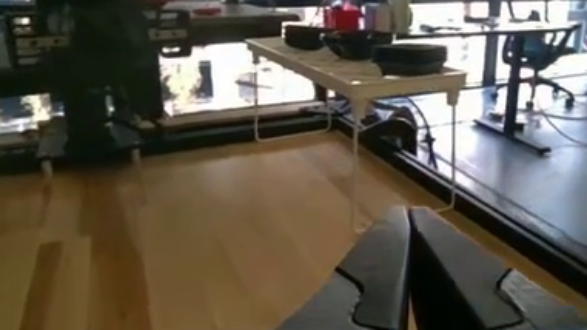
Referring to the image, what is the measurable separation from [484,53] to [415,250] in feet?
12.995

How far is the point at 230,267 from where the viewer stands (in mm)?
465

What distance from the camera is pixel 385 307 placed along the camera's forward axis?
64 mm

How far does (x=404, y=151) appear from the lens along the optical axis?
673 millimetres

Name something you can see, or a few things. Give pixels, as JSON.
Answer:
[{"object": "rack", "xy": [353, 70]}]

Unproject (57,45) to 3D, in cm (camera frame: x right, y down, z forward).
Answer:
(-23.8, -12.3, 54.6)

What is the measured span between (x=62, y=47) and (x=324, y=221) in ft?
1.059

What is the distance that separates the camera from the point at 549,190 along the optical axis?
246.7 centimetres

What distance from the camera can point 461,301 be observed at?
2.60 inches

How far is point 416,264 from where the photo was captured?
0.087 m

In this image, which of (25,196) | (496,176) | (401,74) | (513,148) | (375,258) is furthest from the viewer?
(513,148)

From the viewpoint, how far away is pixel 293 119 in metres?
0.847

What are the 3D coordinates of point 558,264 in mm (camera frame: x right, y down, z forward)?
(231, 87, 413)

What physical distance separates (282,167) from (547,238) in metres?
0.354

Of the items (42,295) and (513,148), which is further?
(513,148)

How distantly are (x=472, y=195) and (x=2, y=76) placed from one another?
93.0 cm

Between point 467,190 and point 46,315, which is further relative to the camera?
point 467,190

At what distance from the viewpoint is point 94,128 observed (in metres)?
0.716
